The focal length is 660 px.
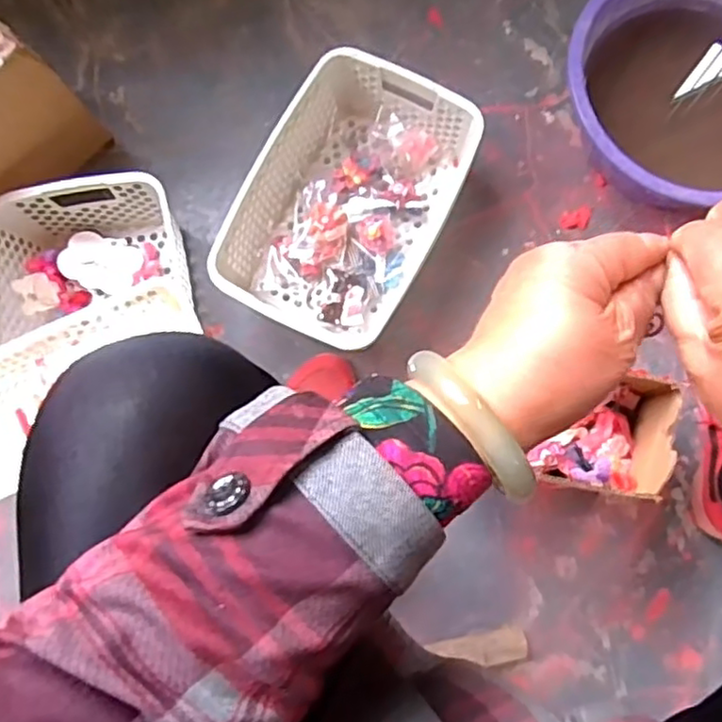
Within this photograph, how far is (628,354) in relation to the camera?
256 millimetres

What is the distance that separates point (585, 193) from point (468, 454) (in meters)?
0.627

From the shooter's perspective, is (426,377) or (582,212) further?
(582,212)

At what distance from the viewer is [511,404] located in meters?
0.249

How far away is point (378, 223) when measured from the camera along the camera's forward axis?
731 millimetres

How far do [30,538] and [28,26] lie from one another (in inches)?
30.12

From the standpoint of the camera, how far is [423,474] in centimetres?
24.3

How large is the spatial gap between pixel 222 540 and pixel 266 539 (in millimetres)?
16

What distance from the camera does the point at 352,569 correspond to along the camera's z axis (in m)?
0.238

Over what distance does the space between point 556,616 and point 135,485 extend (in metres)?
0.573

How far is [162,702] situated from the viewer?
220 millimetres

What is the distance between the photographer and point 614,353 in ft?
0.831

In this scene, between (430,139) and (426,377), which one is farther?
(430,139)

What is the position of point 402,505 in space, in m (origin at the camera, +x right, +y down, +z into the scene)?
(0.015, 0.052, 0.239)

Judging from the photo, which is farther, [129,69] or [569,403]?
[129,69]

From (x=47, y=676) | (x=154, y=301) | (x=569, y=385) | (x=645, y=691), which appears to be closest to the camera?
(x=47, y=676)

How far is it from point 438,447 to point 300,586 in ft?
0.229

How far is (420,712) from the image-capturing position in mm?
294

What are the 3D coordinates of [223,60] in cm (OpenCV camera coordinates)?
(-17.0, -37.6, 83.7)

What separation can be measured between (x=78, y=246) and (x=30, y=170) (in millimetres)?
92

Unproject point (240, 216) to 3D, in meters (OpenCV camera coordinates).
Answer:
(-0.126, -0.153, 0.706)

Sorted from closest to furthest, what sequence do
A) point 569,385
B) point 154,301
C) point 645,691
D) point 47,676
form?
point 47,676
point 569,385
point 645,691
point 154,301

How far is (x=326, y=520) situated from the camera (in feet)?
0.775
